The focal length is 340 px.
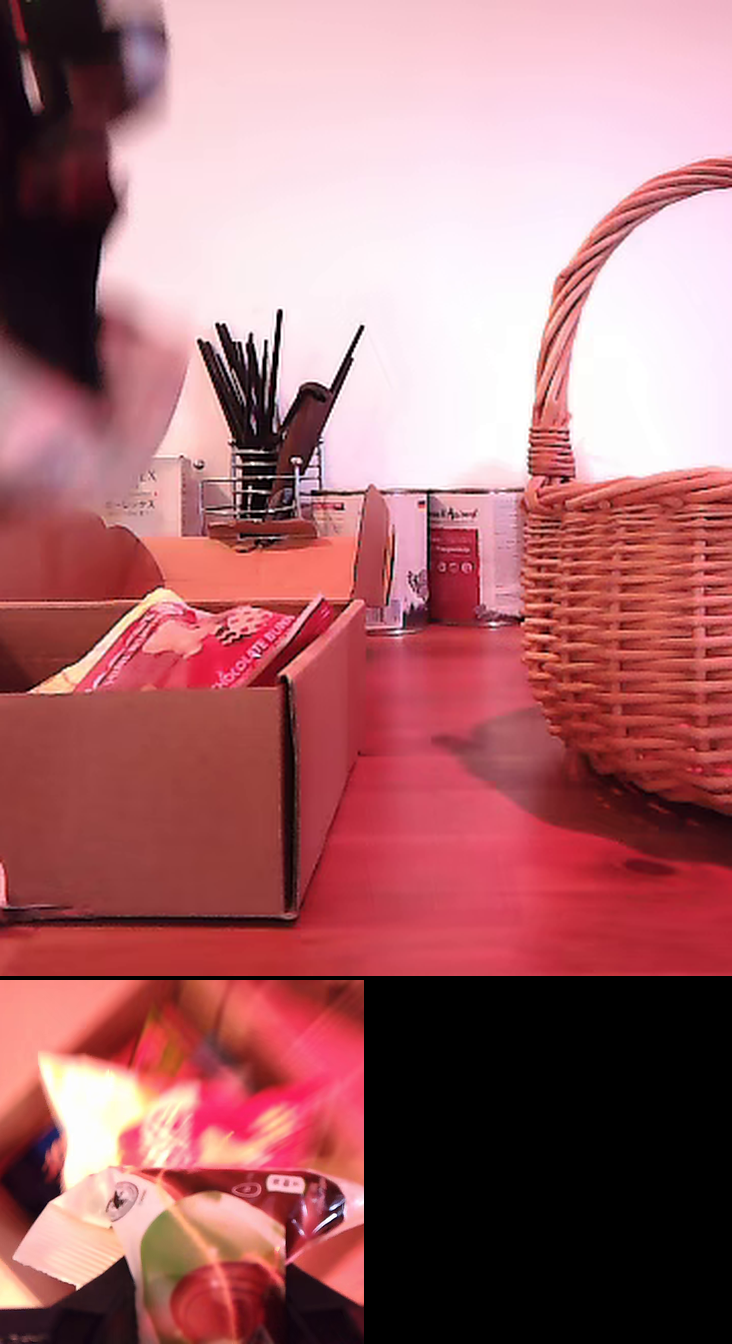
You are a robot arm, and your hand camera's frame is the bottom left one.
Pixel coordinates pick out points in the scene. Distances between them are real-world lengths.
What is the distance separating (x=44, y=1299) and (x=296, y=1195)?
16.6 centimetres

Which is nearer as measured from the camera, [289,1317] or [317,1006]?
[289,1317]

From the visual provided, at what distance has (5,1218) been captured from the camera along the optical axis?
23.2 cm

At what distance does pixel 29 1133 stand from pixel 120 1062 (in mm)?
79

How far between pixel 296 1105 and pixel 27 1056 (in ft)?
0.505

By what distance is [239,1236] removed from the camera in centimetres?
8.2

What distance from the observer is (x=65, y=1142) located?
9.77 inches

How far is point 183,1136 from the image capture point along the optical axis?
19.3 centimetres

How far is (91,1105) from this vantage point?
19.3 centimetres

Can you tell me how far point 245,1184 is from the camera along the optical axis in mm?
100

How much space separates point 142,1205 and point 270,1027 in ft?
0.698

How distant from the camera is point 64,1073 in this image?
19.4 centimetres

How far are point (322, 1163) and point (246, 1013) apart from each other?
126 mm

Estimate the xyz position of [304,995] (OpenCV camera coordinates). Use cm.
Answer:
(9.1, -12.4, 25.7)

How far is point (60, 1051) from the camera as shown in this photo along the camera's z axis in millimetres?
197

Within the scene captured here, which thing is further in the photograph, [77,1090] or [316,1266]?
[316,1266]

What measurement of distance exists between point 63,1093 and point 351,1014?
0.216 m

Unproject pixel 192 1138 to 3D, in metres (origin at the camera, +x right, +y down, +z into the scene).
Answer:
(0.006, -0.013, 0.193)

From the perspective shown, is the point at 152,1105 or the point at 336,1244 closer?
the point at 152,1105

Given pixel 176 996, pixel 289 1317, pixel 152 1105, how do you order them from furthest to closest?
pixel 176 996 > pixel 152 1105 > pixel 289 1317

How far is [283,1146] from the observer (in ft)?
0.648

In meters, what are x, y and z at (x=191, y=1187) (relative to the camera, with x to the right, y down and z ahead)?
(0.003, 0.007, 0.096)

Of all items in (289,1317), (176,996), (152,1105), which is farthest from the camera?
(176,996)
